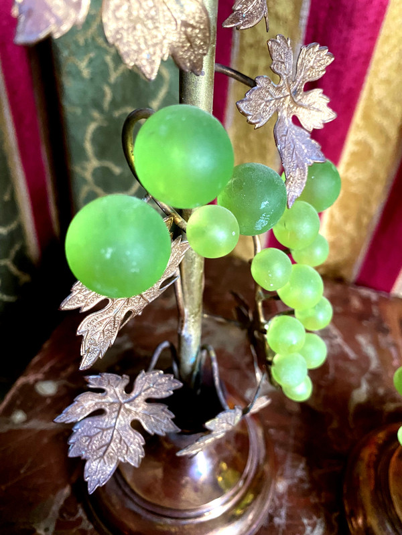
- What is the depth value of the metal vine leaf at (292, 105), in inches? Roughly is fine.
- Roughly 6 in from the viewpoint.
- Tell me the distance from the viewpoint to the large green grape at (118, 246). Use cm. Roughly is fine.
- Approximately 12 cm.
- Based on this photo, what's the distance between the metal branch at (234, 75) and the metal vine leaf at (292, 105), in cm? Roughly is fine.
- About 2 cm apart.
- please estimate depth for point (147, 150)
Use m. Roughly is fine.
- Approximately 0.13 m.
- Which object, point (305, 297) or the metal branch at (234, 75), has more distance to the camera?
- Point (305, 297) sits farther back.
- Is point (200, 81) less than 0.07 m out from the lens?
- no
